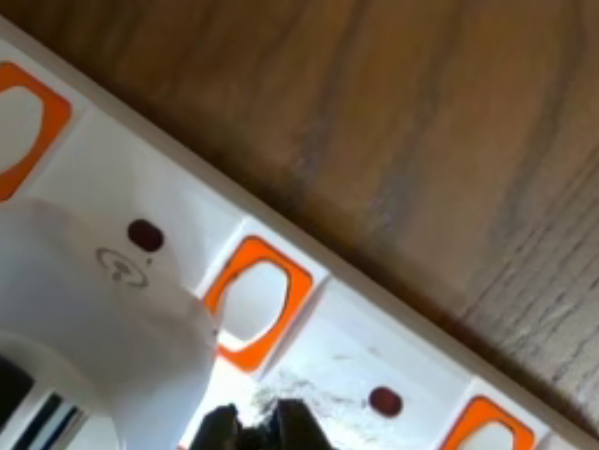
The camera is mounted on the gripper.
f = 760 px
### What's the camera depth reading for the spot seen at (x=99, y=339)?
10.8 centimeters.

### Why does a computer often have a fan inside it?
A fan moves warm air away so the processor and other parts don't overheat.

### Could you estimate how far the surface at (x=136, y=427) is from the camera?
Maybe 11.2 centimeters.

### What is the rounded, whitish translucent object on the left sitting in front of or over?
It is over part of the white strip with the orange frames.

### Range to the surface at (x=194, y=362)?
About 11.8 centimeters from the camera.

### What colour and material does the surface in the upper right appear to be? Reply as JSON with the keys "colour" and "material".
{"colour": "brown", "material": "wood or wood-look"}

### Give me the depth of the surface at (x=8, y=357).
That's 10.5 centimeters.

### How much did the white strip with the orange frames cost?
Can't tell from the photo.

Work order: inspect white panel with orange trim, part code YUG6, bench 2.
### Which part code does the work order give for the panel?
The work order gives the part code YUG6.

